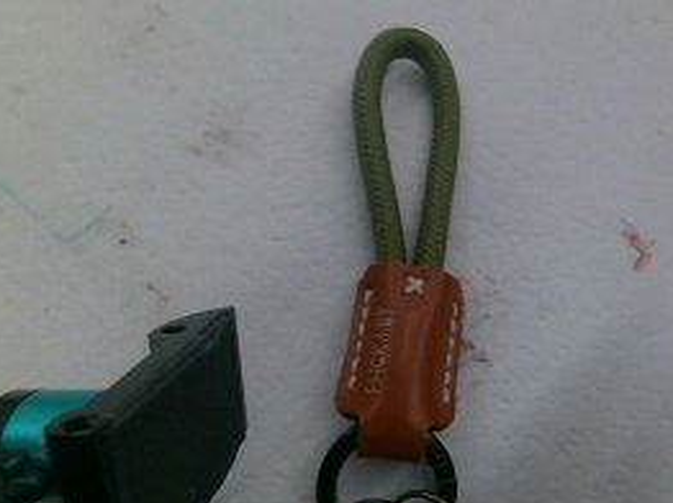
1. teleop here, will the tan leather charm @ (399, 365) fit between the pads at 4cm open? (Y/N)
Y
2. I'd like the distance from the camera to the tan leather charm @ (399, 365).
about 11.0cm
3. How long would the tan leather charm @ (399, 365) be if I held it up to a ruler?
about 4.0cm
